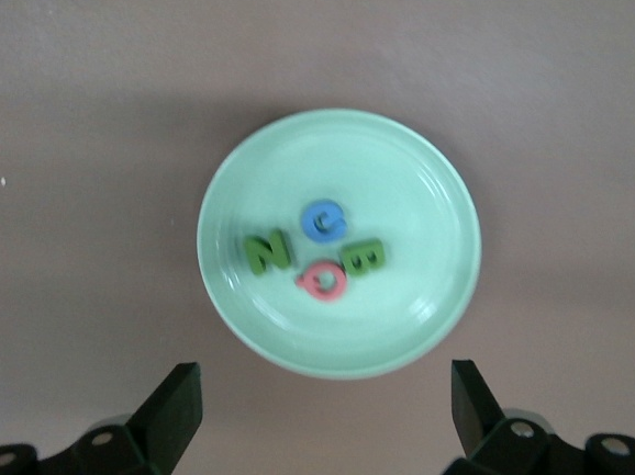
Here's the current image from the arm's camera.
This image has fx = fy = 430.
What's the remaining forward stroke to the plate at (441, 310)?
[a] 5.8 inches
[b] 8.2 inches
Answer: [a]
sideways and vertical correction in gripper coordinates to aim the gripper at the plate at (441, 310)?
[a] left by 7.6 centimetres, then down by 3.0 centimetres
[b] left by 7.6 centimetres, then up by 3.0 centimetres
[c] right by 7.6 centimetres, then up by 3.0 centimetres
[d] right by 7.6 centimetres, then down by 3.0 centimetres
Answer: [d]
